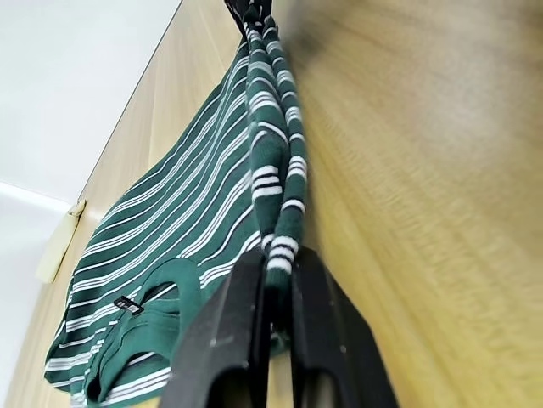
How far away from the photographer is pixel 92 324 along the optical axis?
8.90 inches

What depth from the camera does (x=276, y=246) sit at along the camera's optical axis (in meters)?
0.084

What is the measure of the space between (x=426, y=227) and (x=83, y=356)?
0.899 feet

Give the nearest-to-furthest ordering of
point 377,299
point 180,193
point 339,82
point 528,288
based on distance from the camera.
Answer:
1. point 528,288
2. point 377,299
3. point 339,82
4. point 180,193

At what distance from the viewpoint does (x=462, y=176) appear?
8.7 centimetres

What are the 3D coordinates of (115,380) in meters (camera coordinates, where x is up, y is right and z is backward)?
(-0.106, -0.104, -0.167)

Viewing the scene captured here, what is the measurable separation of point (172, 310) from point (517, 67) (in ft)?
0.614

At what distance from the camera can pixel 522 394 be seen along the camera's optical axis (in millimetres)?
61

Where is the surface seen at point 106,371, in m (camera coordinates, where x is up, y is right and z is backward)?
(-0.100, -0.111, -0.168)

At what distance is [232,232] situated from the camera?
0.135 meters

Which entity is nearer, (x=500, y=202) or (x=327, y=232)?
(x=500, y=202)

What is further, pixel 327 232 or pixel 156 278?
pixel 156 278

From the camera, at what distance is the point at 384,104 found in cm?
11.9

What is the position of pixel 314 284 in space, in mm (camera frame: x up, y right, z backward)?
(-18, 11, -70)

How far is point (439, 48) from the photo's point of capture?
0.360ft

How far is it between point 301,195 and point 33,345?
61.7cm

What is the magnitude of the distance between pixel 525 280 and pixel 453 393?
1.44 inches

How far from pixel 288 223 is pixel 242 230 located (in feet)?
0.138

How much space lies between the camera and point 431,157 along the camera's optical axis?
9.7cm

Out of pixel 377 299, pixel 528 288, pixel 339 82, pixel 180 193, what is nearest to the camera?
pixel 528 288

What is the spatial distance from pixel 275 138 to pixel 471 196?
3.40 inches

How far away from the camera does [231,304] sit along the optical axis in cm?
6.5

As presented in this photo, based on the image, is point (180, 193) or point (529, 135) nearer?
point (529, 135)
